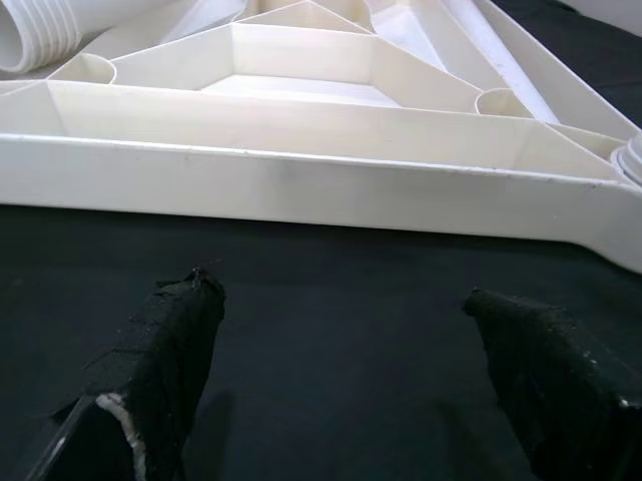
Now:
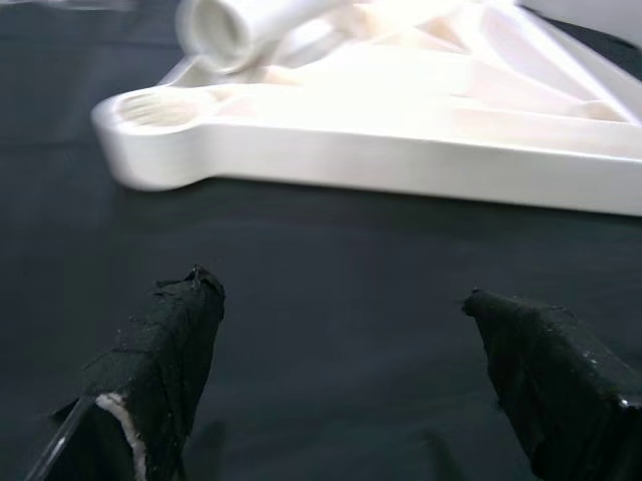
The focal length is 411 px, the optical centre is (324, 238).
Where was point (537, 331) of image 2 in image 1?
on the gripper
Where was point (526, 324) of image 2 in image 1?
on the gripper
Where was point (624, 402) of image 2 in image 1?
on the gripper
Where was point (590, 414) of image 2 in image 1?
on the gripper
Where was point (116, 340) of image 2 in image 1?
on the gripper
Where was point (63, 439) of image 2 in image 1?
on the gripper
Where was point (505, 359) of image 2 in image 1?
on the gripper
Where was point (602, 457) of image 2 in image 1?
on the gripper
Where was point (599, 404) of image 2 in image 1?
on the gripper
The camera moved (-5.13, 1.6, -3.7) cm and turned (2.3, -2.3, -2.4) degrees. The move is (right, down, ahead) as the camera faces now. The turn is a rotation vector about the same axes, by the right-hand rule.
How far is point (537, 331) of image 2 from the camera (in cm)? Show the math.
Same point in image 1: it moves with the camera, so can't triangulate
Depth by eye ≈ 7.7 cm
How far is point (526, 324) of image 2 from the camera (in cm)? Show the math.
Same point in image 1: it moves with the camera, so can't triangulate
Depth by eye ≈ 8.1 cm
